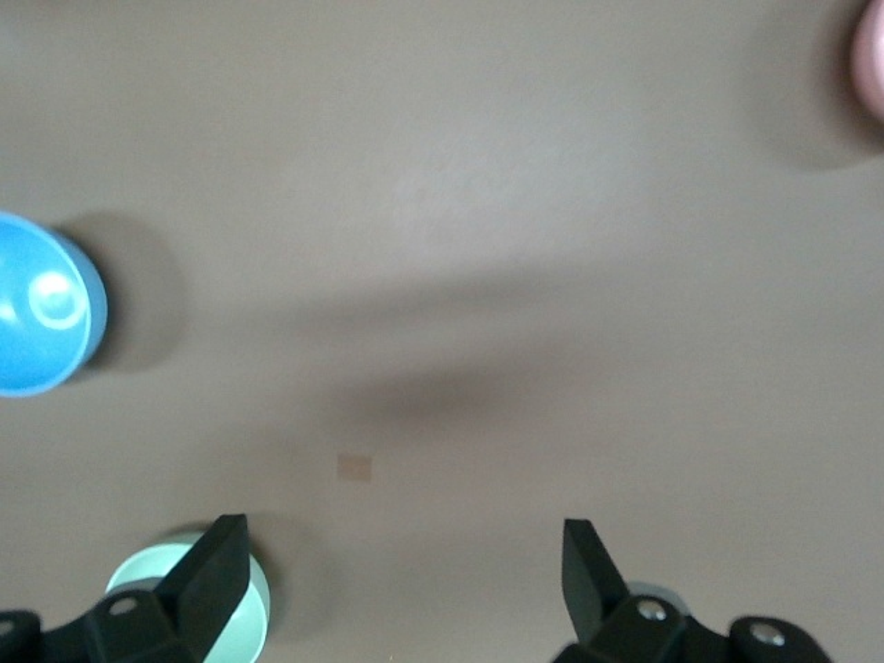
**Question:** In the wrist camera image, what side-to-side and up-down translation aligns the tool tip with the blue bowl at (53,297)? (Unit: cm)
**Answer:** left by 31.2 cm / up by 5.7 cm

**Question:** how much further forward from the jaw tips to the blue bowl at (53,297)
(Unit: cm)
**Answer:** 28.7 cm

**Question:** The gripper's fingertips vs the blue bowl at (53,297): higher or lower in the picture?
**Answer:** lower

